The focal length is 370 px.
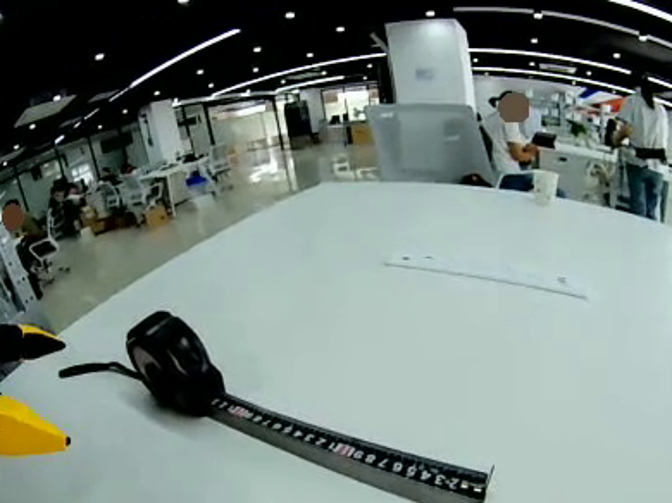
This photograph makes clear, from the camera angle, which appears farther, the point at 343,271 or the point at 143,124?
the point at 143,124

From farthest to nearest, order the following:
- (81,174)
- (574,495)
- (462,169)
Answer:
(81,174) → (462,169) → (574,495)

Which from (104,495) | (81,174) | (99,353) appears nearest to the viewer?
(104,495)

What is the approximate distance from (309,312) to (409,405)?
18.6cm

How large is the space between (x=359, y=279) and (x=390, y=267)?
2.14 inches

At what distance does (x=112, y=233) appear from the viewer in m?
4.271

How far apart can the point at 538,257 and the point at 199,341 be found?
1.645 feet

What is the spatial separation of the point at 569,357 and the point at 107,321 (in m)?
0.618

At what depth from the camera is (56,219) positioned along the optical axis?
4.321 meters

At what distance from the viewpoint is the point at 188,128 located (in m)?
5.406

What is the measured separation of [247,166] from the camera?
5.444 m

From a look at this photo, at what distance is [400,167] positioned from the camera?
3.918 ft

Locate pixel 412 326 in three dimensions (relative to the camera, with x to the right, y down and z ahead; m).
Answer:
(0.081, 0.077, 0.374)

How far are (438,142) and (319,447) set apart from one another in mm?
1189

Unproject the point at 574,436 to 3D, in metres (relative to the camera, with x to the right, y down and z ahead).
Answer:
(0.190, 0.127, 0.211)

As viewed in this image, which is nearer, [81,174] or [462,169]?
[462,169]

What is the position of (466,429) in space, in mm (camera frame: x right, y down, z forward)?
(101, 128, 237)

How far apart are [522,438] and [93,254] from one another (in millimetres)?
4512

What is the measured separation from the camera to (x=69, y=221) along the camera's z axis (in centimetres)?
448.1

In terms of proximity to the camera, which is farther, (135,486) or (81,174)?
(81,174)

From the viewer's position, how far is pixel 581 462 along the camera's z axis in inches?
7.42

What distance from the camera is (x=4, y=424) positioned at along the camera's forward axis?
102 millimetres

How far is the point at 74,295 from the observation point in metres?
2.616
